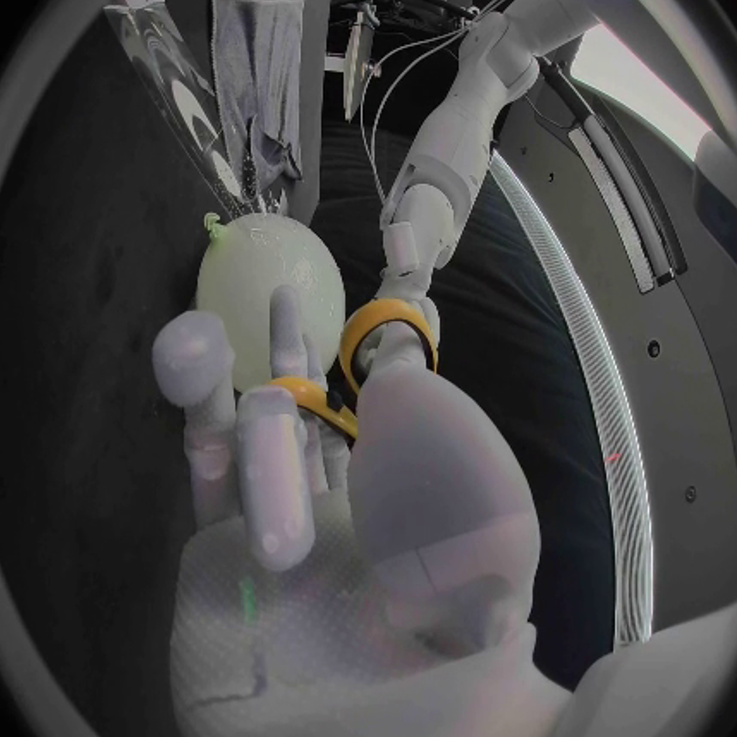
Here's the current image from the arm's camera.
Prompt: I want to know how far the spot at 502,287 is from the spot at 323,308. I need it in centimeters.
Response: 149.7 cm

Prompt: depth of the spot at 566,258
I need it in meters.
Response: 1.320 m

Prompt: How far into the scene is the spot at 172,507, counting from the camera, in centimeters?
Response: 17.9 cm

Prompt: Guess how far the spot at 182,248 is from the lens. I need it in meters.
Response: 0.173 m

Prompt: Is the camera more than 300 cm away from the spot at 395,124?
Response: No

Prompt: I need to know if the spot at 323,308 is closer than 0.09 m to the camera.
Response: No

